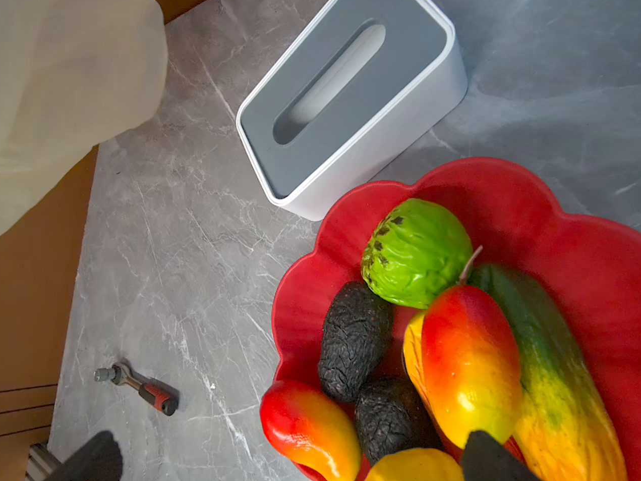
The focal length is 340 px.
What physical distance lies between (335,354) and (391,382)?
42 mm

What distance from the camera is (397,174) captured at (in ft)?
1.007

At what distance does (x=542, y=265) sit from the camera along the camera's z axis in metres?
0.224

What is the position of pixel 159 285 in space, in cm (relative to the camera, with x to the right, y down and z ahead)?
(-22.8, 5.9, 45.8)

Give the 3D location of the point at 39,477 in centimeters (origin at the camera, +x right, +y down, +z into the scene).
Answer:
(-49.8, 39.2, 54.7)

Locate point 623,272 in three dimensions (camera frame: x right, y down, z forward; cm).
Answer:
(15.7, 1.6, 18.9)

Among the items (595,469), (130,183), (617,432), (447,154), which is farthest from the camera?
(130,183)

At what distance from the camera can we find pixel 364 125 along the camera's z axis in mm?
264

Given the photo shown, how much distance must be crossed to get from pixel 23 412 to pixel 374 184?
74.7 cm

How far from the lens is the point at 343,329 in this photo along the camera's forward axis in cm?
24.7

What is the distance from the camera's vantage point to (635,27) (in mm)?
243

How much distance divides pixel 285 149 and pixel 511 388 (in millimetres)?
231

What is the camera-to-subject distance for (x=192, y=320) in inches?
16.18

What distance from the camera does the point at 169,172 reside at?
1.618 feet

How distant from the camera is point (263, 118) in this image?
0.323 meters

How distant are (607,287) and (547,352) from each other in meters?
0.050

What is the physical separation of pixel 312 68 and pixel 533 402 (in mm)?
276

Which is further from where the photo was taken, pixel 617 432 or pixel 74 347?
pixel 74 347

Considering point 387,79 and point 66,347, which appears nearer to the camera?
point 387,79

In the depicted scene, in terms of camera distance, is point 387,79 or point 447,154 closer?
point 387,79

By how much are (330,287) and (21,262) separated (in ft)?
2.016

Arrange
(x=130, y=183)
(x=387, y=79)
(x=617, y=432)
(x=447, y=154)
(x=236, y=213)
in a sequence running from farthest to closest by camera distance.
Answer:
(x=130, y=183) → (x=236, y=213) → (x=447, y=154) → (x=387, y=79) → (x=617, y=432)

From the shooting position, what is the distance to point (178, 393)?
1.318ft
